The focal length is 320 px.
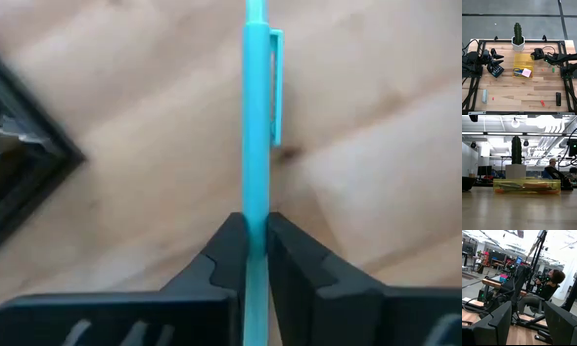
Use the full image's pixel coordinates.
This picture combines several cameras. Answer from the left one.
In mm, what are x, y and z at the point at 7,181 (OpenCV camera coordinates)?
(-105, 4, 145)

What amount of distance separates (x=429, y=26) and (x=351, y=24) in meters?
0.029

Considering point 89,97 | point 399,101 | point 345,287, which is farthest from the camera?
point 89,97

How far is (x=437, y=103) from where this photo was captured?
0.396ft

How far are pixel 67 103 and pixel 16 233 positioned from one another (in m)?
0.068

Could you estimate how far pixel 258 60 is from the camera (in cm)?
10.0

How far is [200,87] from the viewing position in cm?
13.6

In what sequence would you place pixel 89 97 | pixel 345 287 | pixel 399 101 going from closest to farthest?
pixel 345 287, pixel 399 101, pixel 89 97

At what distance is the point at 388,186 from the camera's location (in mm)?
124

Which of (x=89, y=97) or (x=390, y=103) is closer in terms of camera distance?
(x=390, y=103)

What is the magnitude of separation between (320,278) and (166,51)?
116mm

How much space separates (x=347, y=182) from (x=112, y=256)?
0.354 ft

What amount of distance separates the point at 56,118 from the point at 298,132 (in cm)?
11.2

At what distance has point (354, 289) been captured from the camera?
5.8 centimetres

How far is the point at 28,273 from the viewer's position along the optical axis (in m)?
0.150

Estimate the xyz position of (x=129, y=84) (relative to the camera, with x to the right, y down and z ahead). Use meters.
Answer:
(-0.046, -0.040, 0.141)

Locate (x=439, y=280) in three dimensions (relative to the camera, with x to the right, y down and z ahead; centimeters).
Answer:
(8.1, 4.1, 12.1)

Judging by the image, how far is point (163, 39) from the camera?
0.453 feet

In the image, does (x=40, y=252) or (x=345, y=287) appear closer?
(x=345, y=287)

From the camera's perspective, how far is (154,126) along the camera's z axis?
139mm

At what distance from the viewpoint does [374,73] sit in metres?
0.124

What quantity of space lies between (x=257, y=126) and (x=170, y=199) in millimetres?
58

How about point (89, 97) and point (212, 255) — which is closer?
point (212, 255)
